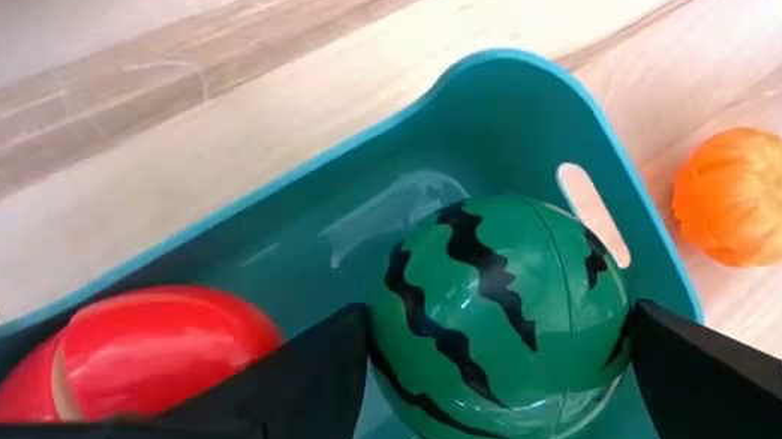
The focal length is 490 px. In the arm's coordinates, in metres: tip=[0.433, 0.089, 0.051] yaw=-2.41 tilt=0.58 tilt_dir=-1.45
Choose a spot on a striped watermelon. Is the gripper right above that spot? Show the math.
Striped watermelon: pixel (493, 319)
Where the gripper would land: (498, 321)
Offset right in the picture ~ -0.010 m
Offset up in the picture ~ 0.002 m
Picture right, in the arm's axes = (cos(yaw), sin(yaw)) = (cos(-2.41), sin(-2.41)) = (-0.744, -0.668)
Picture up, in the arm's axes = (-sin(yaw), cos(yaw)) = (0.668, -0.744)
Move = offset right * picture right + offset up * picture up = -0.010 * (-0.744, -0.668) + 0.002 * (0.668, -0.744) = (0.009, 0.005) m
Goal = tip + move = (0.433, 0.089) + (0.009, 0.005) = (0.442, 0.094) m
Distance to move = sqrt(0.009**2 + 0.005**2) = 0.010 m
Lined up (within 0.02 m)? 0.010 < 0.02, so yes
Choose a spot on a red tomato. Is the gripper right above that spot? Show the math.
Red tomato: pixel (135, 348)
Where the gripper would land: (498, 321)
Offset right in the picture ~ -0.069 m
Offset up in the picture ~ -0.003 m
Picture right, in the arm's axes = (cos(yaw), sin(yaw)) = (cos(-2.41), sin(-2.41)) = (-0.744, -0.668)
Picture up, in the arm's axes = (-sin(yaw), cos(yaw)) = (0.668, -0.744)
Move = offset right * picture right + offset up * picture up = -0.069 * (-0.744, -0.668) + (-0.003) * (0.668, -0.744) = (0.049, 0.048) m
Goal = tip + move = (0.433, 0.089) + (0.049, 0.048) = (0.482, 0.137) m
Distance to move = sqrt(0.049**2 + 0.048**2) = 0.069 m
Lined up (within 0.02 m)? 0.069 >= 0.02, so no
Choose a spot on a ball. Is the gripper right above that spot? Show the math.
Ball: pixel (607, 334)
Where the gripper would land: (498, 321)
Offset right in the picture ~ 0.012 m
Offset up in the picture ~ -0.001 m
Picture right, in the arm's axes = (cos(yaw), sin(yaw)) = (cos(-2.41), sin(-2.41)) = (-0.744, -0.668)
Picture up, in the arm's axes = (-sin(yaw), cos(yaw)) = (0.668, -0.744)
Move = offset right * picture right + offset up * picture up = 0.012 * (-0.744, -0.668) + (-0.001) * (0.668, -0.744) = (-0.010, -0.007) m
Goal = tip + move = (0.433, 0.089) + (-0.010, -0.007) = (0.423, 0.082) m
Distance to move = sqrt((-0.010)**2 + (-0.007)**2) = 0.012 m
Lined up (within 0.02 m)? 0.012 < 0.02, so yes
